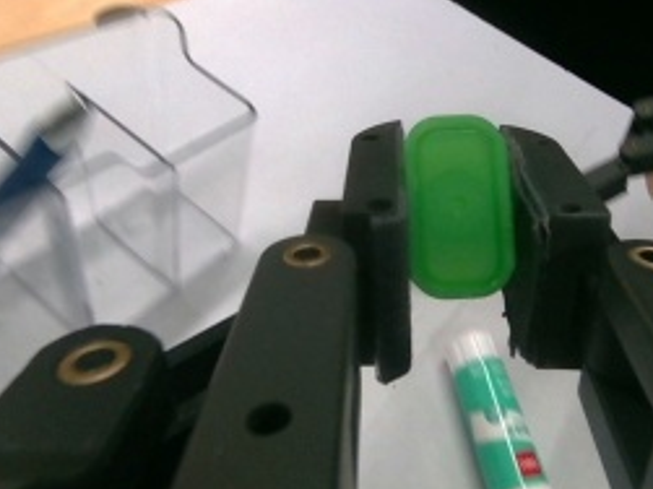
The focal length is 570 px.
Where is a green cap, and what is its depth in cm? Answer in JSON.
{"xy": [459, 204], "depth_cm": 9.3}
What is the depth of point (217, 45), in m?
0.394
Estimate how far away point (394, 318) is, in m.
0.087
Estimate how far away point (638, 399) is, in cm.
7.8
